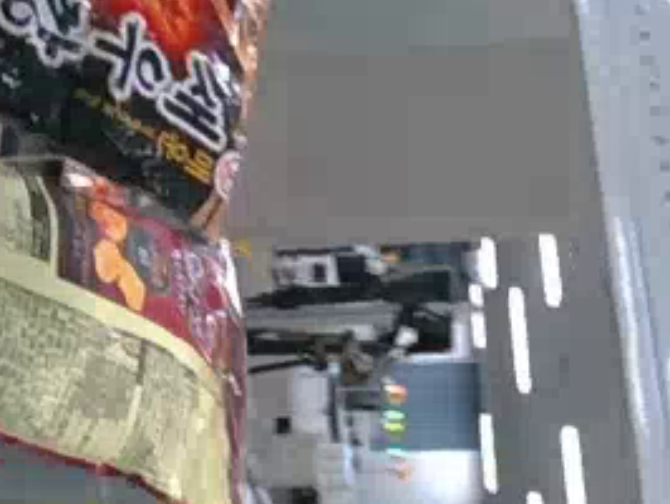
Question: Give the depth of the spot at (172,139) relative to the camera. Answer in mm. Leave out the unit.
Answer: 495

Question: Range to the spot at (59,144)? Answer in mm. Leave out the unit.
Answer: 480

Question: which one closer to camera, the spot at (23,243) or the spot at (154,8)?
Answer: spot at (23,243)

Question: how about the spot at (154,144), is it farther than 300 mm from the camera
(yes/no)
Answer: Yes.

